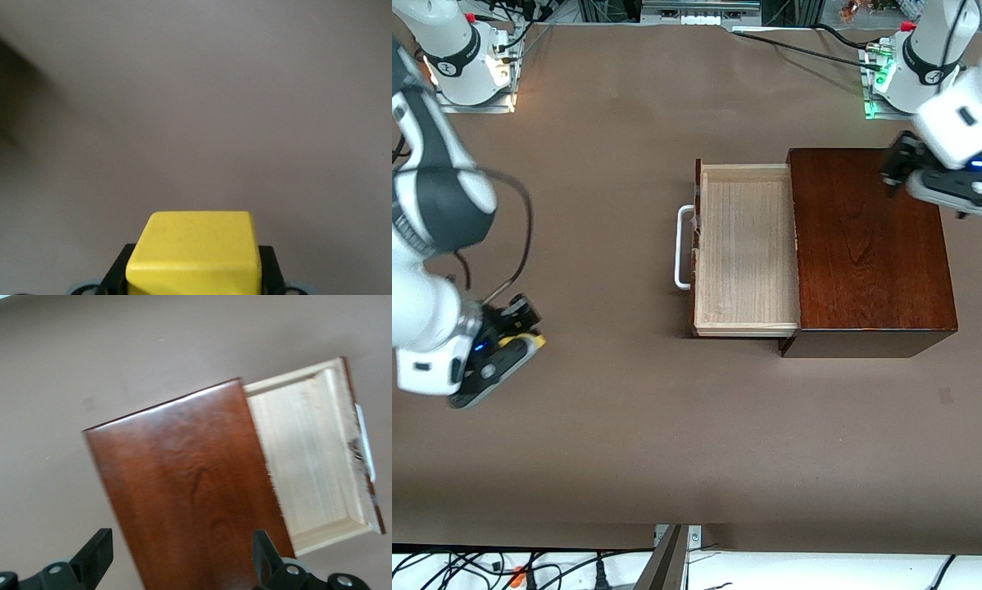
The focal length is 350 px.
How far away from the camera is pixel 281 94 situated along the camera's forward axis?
0.352m

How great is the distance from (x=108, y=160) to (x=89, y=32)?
5.72 inches

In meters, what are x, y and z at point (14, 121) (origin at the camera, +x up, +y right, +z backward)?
(0.032, -0.218, -0.436)

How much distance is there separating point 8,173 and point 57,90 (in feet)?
0.412

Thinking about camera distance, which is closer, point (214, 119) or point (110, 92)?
point (214, 119)

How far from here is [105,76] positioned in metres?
0.397

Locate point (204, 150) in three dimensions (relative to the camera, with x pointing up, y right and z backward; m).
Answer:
(-0.002, 0.010, -0.382)

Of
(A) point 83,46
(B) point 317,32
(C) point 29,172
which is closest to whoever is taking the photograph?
(B) point 317,32

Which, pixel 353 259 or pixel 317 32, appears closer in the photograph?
pixel 317 32

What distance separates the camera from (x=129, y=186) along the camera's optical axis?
411 millimetres

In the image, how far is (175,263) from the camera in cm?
12.7

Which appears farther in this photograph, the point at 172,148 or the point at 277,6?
the point at 172,148

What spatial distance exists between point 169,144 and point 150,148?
2.3 cm

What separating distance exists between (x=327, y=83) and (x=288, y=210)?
138 millimetres

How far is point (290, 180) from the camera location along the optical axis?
1.194 feet

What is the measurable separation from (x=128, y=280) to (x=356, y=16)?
0.316 m

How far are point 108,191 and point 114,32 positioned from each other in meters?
0.180

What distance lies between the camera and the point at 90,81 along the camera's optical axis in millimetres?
402

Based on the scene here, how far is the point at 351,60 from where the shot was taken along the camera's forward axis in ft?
1.082

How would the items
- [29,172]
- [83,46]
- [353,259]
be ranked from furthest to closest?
1. [29,172]
2. [83,46]
3. [353,259]

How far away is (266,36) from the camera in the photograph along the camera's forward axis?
0.347 m

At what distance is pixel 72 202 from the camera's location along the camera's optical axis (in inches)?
17.06

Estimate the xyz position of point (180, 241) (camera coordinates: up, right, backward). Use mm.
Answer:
(-37, -6, -142)
